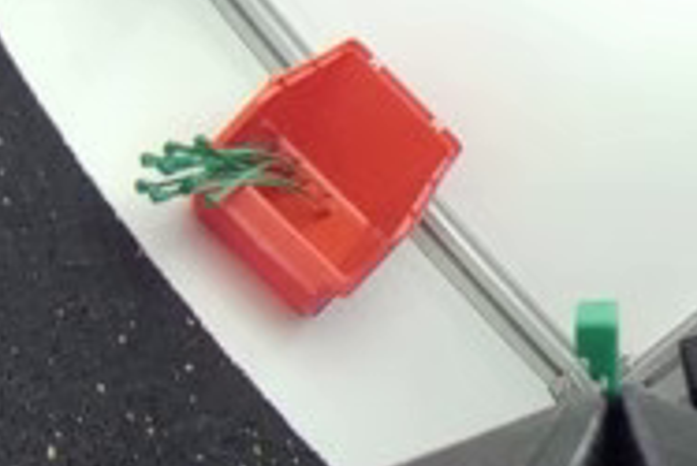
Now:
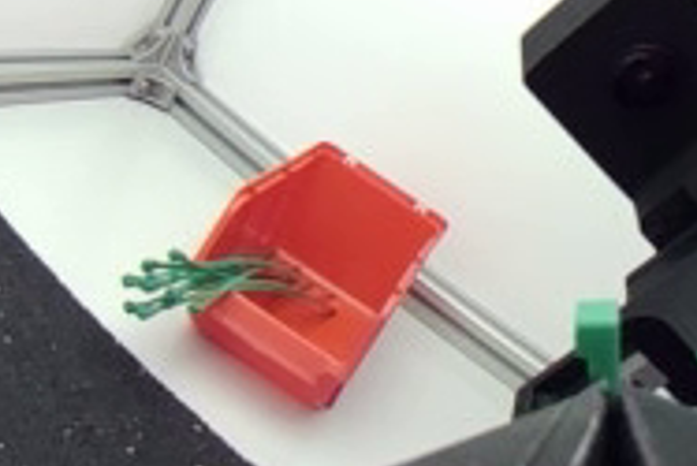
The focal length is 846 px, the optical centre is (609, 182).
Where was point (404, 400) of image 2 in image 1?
[389, 319]
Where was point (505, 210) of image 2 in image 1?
[514, 142]
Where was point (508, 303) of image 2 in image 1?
[497, 235]
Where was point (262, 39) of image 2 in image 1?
out of view
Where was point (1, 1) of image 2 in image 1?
out of view
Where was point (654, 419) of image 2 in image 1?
on the gripper
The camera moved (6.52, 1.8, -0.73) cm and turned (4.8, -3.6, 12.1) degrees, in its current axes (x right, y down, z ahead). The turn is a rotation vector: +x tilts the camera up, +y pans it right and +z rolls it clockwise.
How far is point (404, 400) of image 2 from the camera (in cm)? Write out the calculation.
Same point in image 1: (389, 319)
Lens distortion: too large to triangulate
Estimated depth ≈ 70.6 cm
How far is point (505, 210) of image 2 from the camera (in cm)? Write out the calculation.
Same point in image 1: (514, 142)
Lens distortion: small
Corrected for the turn = (514, 142) rotated by (-4.8, 3.6, -12.1) degrees = (568, 228)
Parallax in x = 568 - 505 = 63 px
Pixels from centre = 568 - 609 = -41 px
Depth = (focal length × move right - pixels from centre × move ahead) / parallax = (846 × 6.52 - (-41) × (-0.73)) / 63 = (5515.92 - 29.93) / 63 = 5485.99 / 63 = 87.1 cm
